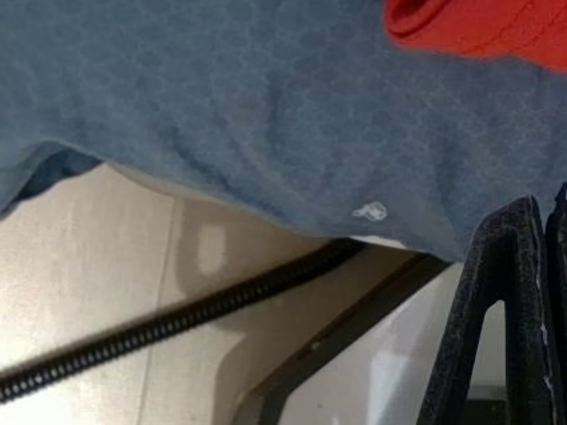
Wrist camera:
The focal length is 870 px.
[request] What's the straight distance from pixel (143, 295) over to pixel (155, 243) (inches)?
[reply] around 1.9 in
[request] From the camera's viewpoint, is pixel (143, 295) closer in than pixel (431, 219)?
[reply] nope
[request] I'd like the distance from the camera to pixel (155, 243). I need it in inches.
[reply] around 31.5 in
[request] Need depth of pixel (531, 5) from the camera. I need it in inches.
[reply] around 6.9 in
